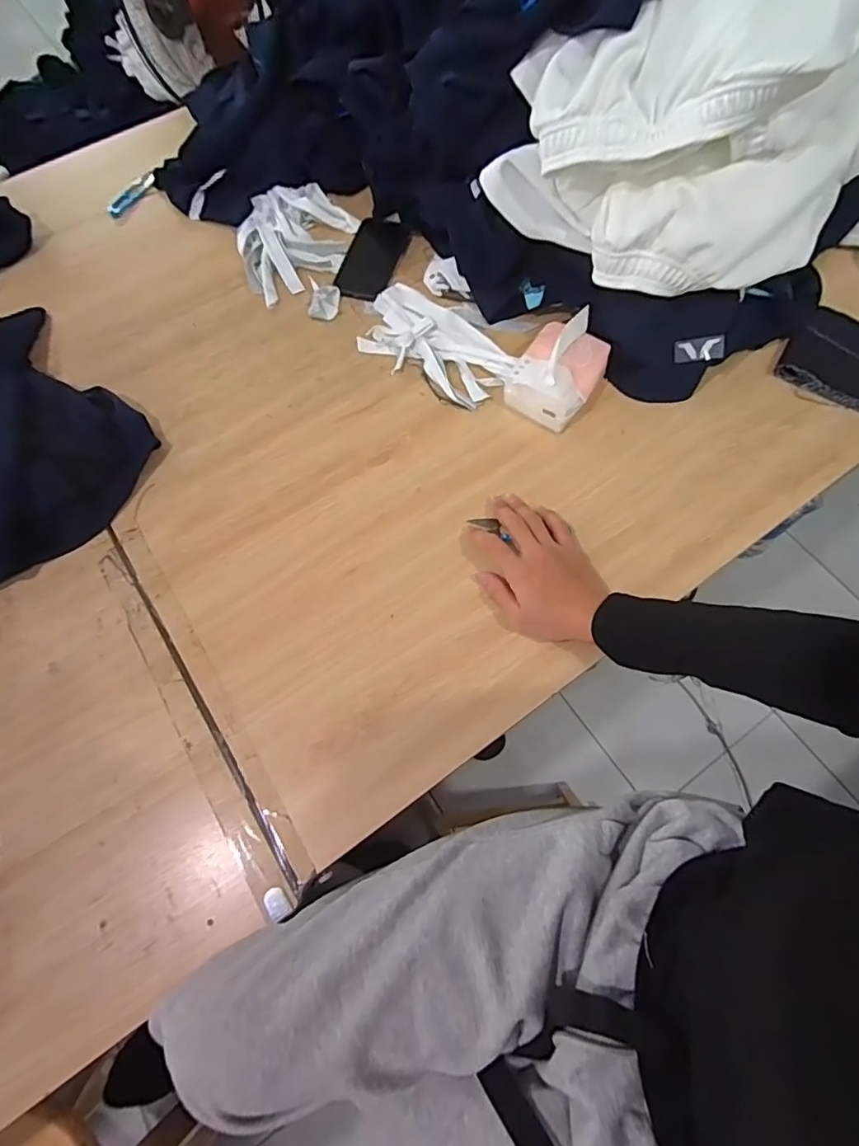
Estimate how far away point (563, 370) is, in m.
0.65
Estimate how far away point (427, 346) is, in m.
0.73
